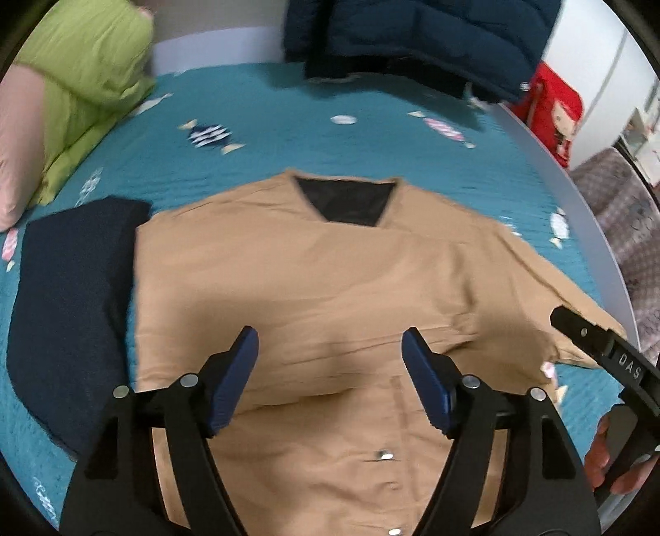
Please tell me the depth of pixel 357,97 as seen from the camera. 0.444 m.
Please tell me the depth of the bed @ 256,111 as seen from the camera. 0.365 m.
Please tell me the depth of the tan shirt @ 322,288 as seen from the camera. 0.221 m.
